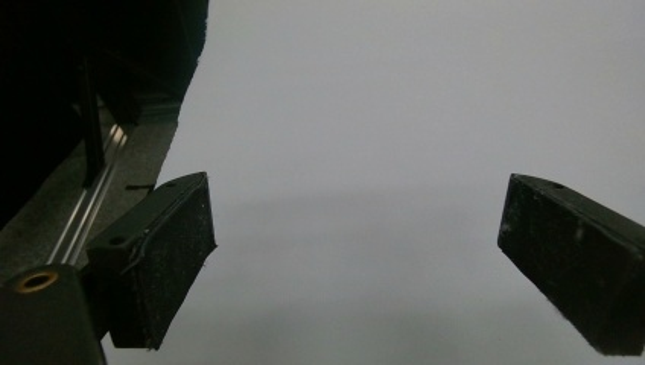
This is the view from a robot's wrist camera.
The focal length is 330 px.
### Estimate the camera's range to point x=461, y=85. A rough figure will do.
About 24 centimeters

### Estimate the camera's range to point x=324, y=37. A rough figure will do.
About 30 centimeters

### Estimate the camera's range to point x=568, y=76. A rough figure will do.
About 24 centimeters

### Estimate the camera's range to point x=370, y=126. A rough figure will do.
About 22 centimeters

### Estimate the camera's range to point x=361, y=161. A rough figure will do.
About 20 centimeters

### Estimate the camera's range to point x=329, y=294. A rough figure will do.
About 14 centimeters

